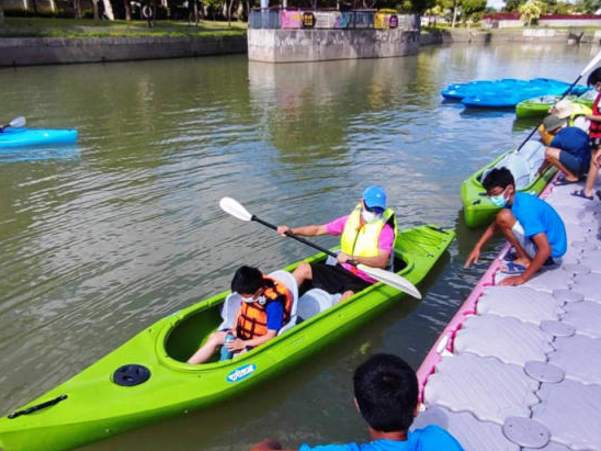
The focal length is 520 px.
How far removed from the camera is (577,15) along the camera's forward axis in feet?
228

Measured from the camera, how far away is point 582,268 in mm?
5167

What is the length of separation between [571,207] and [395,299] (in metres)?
3.21

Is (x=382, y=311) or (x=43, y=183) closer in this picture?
(x=382, y=311)

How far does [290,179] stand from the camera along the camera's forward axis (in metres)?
10.3

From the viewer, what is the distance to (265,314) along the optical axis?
4.54 meters

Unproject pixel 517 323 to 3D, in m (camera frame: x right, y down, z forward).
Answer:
(1.77, 0.80, 4.22)

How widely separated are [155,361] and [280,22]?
30.2m

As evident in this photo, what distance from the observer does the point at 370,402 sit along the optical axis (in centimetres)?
212

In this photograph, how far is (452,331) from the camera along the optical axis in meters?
4.21

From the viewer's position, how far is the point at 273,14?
102 ft

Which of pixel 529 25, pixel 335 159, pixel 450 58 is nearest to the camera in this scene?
pixel 335 159

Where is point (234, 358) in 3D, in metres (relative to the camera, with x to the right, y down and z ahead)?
(-0.56, 1.13, 4.33)

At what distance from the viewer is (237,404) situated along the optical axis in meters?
4.44

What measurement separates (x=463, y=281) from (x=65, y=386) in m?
4.66

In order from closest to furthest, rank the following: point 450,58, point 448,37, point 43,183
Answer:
point 43,183, point 450,58, point 448,37

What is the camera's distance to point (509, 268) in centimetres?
518

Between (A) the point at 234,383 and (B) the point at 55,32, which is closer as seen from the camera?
(A) the point at 234,383

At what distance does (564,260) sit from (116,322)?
4778mm

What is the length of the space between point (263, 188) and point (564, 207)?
510 cm

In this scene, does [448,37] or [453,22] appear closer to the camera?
[448,37]

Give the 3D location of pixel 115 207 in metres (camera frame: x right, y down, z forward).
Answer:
(-3.11, -0.29, 8.64)

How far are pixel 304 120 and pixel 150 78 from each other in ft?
40.3
